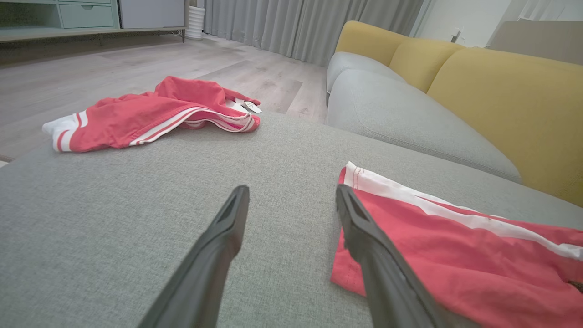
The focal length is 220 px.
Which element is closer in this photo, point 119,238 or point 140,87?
point 119,238

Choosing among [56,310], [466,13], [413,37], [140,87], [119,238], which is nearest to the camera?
[56,310]

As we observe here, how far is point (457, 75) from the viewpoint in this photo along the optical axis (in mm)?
1204

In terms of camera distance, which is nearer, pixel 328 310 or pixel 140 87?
pixel 328 310

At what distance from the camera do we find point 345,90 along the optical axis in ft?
3.510

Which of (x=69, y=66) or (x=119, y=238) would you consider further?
(x=69, y=66)

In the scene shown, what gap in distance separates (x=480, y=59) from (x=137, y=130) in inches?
58.41

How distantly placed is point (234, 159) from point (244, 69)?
7.064 feet

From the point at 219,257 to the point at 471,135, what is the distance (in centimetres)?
94.0

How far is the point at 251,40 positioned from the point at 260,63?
119.5cm

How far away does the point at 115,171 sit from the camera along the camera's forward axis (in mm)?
224

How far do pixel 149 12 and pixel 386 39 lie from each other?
7.709 ft

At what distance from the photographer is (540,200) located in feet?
1.318

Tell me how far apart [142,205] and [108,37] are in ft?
8.978

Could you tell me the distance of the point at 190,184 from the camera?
9.03 inches

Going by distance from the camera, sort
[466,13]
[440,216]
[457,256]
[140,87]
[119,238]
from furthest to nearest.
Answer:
1. [466,13]
2. [140,87]
3. [440,216]
4. [457,256]
5. [119,238]

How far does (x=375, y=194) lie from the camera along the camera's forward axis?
253mm

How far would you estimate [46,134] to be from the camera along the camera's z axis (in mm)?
258

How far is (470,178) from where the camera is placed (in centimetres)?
38.8

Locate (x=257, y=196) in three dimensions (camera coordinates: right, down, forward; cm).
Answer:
(-3.6, 2.3, 23.4)

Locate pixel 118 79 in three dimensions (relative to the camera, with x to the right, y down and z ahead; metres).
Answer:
(-1.042, -0.571, 1.303)

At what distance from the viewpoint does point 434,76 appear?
1.486 meters

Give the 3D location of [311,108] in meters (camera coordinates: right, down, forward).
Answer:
(0.152, -0.492, 1.677)
